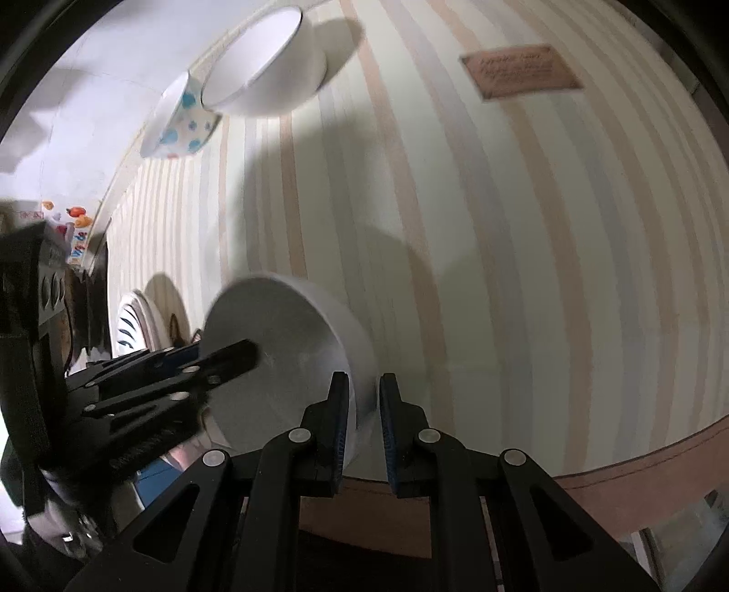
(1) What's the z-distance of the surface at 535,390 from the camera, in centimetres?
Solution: 13.2
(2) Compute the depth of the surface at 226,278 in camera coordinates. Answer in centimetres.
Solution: 23.0
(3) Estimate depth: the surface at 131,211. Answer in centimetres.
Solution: 36.4
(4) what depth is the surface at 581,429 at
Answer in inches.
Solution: 4.6
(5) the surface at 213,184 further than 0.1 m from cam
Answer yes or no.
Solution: Yes.
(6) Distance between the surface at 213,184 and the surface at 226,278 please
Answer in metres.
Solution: 0.105
